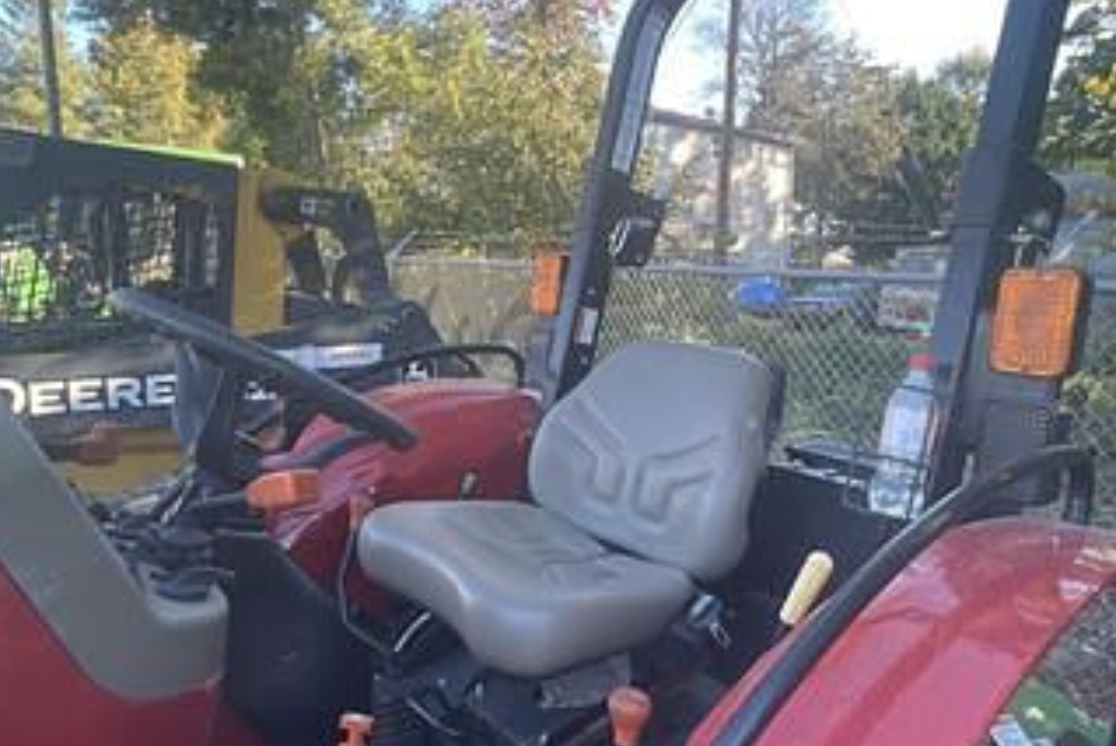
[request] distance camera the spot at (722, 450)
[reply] About 1.95 metres.
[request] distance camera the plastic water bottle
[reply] About 1.63 metres.
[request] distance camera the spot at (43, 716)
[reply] About 1.29 metres.
